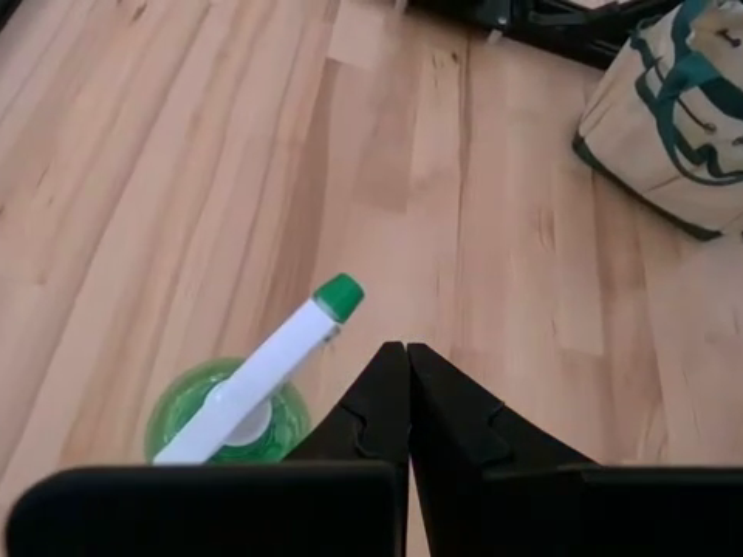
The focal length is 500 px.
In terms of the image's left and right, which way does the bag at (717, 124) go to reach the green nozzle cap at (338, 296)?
Left
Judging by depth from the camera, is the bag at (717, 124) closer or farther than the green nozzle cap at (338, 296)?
Farther
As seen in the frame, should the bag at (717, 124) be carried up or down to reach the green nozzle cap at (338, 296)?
Down
